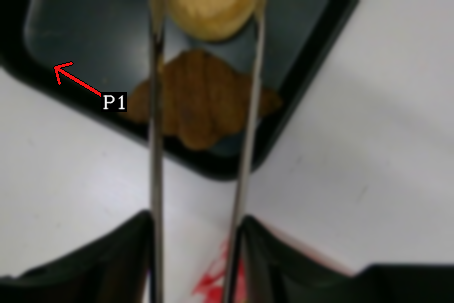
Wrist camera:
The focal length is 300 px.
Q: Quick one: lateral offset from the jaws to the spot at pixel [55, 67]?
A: 4.9 inches left.
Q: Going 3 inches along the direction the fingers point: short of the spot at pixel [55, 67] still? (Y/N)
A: Y.
